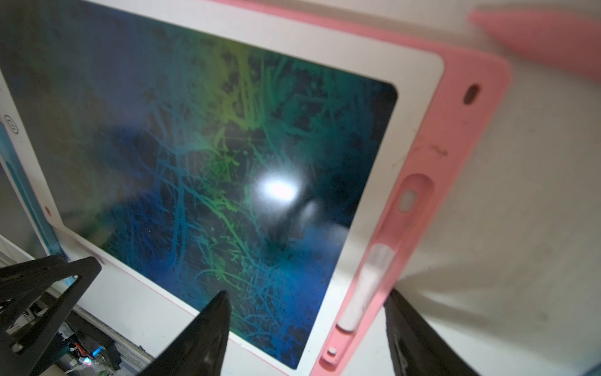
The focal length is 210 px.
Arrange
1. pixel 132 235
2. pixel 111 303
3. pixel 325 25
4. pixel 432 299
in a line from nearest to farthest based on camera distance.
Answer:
pixel 325 25, pixel 432 299, pixel 132 235, pixel 111 303

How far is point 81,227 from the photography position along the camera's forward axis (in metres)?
0.171

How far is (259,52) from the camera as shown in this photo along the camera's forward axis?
0.237ft

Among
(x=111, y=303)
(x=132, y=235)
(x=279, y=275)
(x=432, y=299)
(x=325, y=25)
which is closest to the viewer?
(x=325, y=25)

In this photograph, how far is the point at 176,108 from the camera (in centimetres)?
9.3

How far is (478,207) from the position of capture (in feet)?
0.224

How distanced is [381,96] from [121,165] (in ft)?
0.469

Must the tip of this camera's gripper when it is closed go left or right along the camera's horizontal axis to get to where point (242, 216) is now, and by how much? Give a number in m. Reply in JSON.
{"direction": "left", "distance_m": 0.030}

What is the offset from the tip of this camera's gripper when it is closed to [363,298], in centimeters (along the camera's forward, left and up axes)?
(0.2, -2.7, 0.2)

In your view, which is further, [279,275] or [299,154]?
[279,275]

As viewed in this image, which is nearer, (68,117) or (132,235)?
(68,117)

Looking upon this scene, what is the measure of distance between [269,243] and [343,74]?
0.251ft

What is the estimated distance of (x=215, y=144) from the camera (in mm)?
93

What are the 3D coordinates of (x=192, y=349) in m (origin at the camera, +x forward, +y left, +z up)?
(0.068, 0.036, -0.050)

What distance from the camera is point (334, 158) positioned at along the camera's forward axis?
3.04 inches

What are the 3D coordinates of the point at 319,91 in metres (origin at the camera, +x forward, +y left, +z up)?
(0.070, -0.005, 0.029)

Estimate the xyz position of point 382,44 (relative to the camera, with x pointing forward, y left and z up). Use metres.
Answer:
(0.061, -0.023, 0.038)

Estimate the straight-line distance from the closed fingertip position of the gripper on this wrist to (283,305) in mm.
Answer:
29

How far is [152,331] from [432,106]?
286 millimetres

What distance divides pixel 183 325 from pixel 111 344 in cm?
19.8

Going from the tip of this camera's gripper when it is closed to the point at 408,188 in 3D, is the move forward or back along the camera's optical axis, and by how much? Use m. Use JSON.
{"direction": "back", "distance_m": 0.022}

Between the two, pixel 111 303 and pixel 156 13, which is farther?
pixel 111 303

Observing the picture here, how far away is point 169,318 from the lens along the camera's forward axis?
179mm

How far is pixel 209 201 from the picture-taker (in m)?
0.108

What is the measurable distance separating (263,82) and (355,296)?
0.307ft

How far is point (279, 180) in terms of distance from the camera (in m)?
0.088

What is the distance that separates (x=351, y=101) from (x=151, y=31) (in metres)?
0.084
